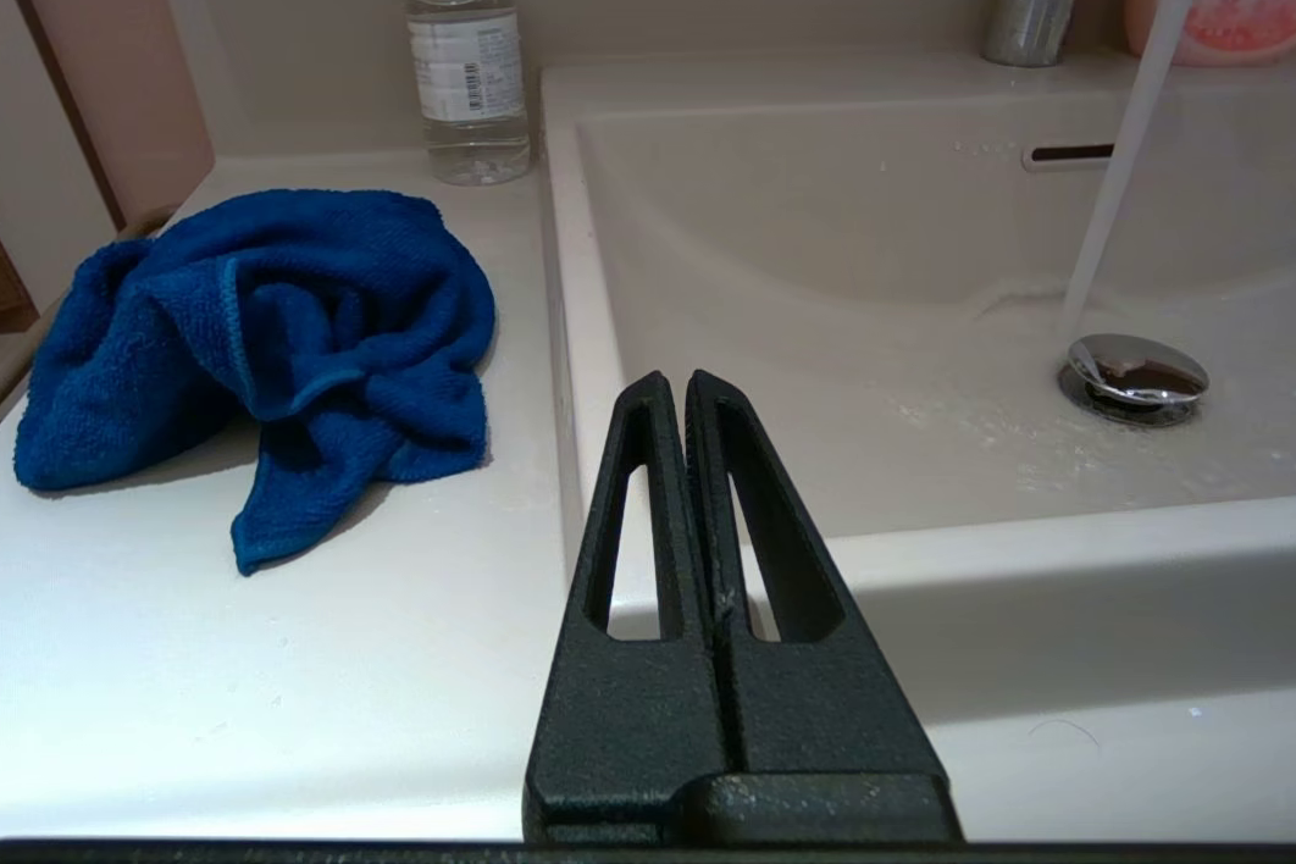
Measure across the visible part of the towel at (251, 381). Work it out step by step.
True size ≈ 17.6 cm
Edges: (14, 473), (491, 289)
Apparent size = sqrt((491 - 14)^2 + (473 - 289)^2) = 511 px
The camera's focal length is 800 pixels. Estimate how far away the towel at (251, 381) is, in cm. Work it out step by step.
Distance = focal length * true size / apparent size = 800 * 17.6 / 511 = 27.6 cm
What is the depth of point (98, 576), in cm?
23.2
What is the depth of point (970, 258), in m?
0.474
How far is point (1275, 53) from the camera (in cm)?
47.8
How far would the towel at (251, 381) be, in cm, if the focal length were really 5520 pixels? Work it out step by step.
Distance = focal length * true size / apparent size = 5520 * 17.6 / 511 = 190.1 cm
